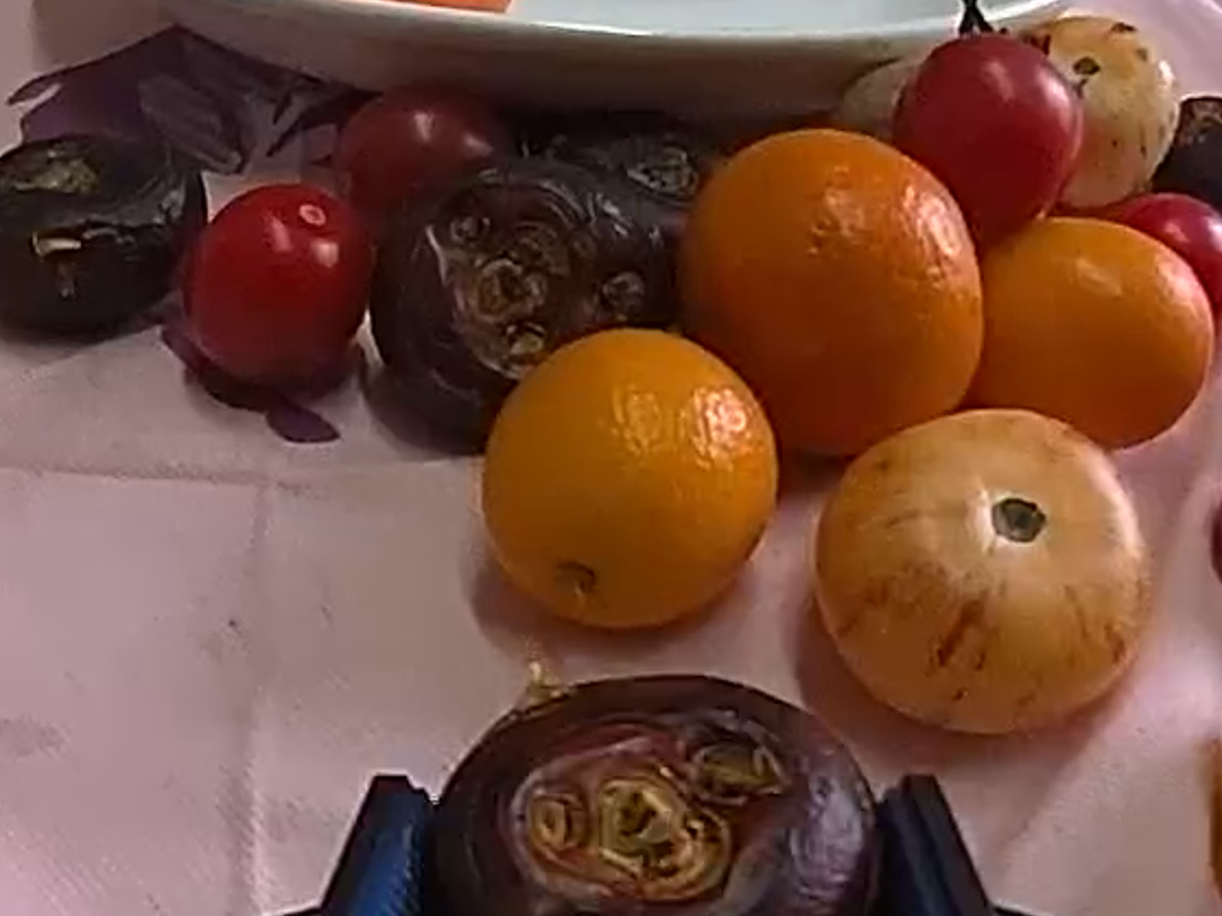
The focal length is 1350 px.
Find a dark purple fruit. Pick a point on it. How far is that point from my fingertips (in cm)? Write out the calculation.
Where the fingertips would meet: at (647, 835), depth ≈ 13.1 cm
Dark purple fruit: at (650, 864), depth ≈ 10.5 cm
Ahead = object depth - fingertip depth = 10.5 - 13.1 = -2.6 cm
Right of the fingertips ≈ 0.0 cm
Down from the fingertips ≈ -0.4 cm
Total distance = sqrt(ahead^2 + right^2 + down^2) = sqrt((-2.6)^2 + 0.0^2 + (-0.4)^2) = 2.6 cm
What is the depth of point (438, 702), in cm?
16.1
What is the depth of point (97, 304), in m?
0.20
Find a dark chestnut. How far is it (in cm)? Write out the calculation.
Position in the image: (517, 263)
Edge pixels: (381, 366), (646, 193)
Size in pixels = sqrt((646 - 381)^2 + (366 - 193)^2) = 316 px
Actual size ≈ 4.6 cm
Depth = focal length * actual size / size in pixels = 1350 * 4.6 / 316 = 19.7 cm
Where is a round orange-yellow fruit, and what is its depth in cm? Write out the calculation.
Position in the image: (626, 490)
Edge pixels: (559, 615), (695, 344)
Size in pixels = sqrt((695 - 559)^2 + (615 - 344)^2) = 303 px
Actual size ≈ 3.7 cm
Depth = focal length * actual size / size in pixels = 1350 * 3.7 / 303 = 16.5 cm
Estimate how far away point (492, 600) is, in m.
0.17
